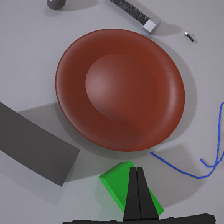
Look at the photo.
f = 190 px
Input: Is it the bolt @ [139, 16] or the block @ [121, 185] that's farther from the camera? Format: JSON
Output: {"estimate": "bolt"}
Input: How far does the camera sit from the ball @ [56, 3]? (Unit: mm) Format: JSON
Output: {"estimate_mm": 271}
Input: Length of the straight line joining the plate @ [119, 90] and the block @ [121, 185]? (Unit: mm) Format: JSON
Output: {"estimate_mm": 138}
Input: What is the depth value of the plate @ [119, 90]? (Unit: mm) Format: JSON
Output: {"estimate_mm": 272}
Input: I'm checking: the point at [47, 151] further than 70 mm from the camera? Format: JSON
Output: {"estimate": true}
Input: For this image, determine the depth of the point at [95, 15]. (Unit: mm) Format: JSON
Output: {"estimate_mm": 311}
